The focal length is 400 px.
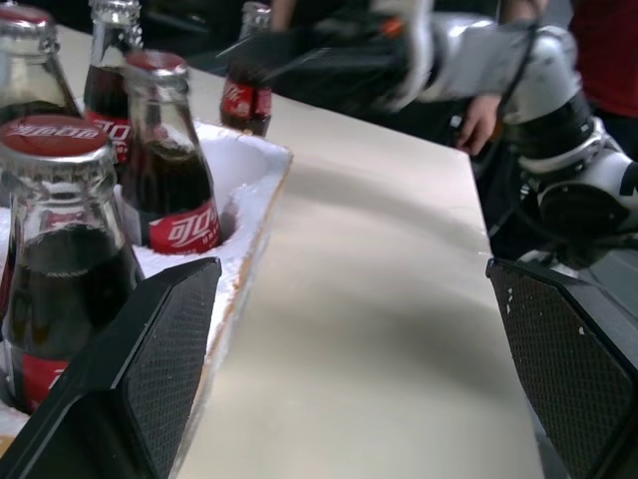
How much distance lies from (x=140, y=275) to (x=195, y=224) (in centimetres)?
6.4

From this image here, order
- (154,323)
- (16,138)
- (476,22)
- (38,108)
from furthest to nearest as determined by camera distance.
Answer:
1. (476,22)
2. (38,108)
3. (16,138)
4. (154,323)

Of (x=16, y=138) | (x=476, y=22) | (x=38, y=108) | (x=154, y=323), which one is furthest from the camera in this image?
(x=476, y=22)

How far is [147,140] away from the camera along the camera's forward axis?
19.2 centimetres

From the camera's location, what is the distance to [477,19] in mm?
285

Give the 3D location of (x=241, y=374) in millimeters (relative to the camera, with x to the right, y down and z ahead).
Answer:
(-52, 90, 265)

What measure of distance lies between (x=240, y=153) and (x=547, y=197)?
261 millimetres

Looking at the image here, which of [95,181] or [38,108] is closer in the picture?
[95,181]

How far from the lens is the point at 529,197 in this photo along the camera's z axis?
356mm

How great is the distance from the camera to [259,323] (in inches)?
11.87

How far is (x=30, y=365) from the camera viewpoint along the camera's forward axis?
135 millimetres

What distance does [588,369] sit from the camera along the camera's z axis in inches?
2.53

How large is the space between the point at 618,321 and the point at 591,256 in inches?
13.54

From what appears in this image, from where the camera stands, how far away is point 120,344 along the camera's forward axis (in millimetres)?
61

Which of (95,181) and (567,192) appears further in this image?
(567,192)

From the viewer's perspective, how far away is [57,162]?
0.108m

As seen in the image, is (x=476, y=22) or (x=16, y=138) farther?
(x=476, y=22)

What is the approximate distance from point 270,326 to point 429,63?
0.222 meters

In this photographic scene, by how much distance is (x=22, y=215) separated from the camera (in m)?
0.115

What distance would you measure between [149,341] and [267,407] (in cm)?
20.9

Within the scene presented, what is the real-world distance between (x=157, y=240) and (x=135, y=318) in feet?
0.502

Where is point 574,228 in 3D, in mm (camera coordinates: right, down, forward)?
(221, -11, 338)

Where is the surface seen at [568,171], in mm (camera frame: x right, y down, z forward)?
(205, -58, 321)
